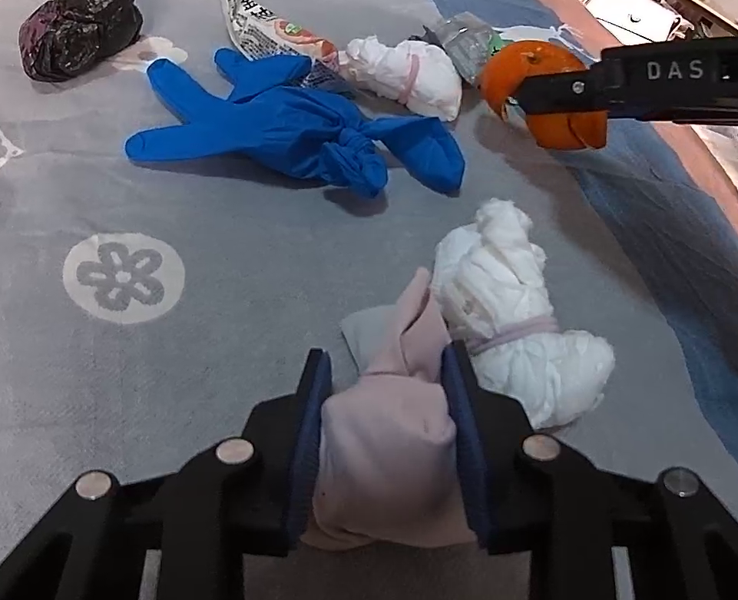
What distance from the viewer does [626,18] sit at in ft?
5.448

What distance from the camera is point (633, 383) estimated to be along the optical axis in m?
0.167

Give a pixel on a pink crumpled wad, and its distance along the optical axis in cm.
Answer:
[384,459], 9.4 cm

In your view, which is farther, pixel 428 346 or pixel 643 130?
pixel 643 130

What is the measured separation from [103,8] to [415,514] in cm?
26.5

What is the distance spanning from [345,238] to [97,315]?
0.100 m

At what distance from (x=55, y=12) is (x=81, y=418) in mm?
214

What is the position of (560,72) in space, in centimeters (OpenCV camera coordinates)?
(9.2, -10.7, 19.3)

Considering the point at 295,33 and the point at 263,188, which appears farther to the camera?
the point at 295,33

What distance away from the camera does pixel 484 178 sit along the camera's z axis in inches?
8.82

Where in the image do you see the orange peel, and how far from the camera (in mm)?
(506, 64), 205 mm

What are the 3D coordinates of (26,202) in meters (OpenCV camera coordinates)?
(-0.151, -0.038, 0.164)

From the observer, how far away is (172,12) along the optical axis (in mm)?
266

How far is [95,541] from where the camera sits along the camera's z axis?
0.180 feet

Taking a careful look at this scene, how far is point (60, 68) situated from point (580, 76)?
0.261 m

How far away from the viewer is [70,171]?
0.590ft

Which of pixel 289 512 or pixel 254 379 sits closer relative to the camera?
pixel 289 512

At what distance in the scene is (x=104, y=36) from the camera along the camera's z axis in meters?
0.199

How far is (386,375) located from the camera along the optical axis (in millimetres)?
113
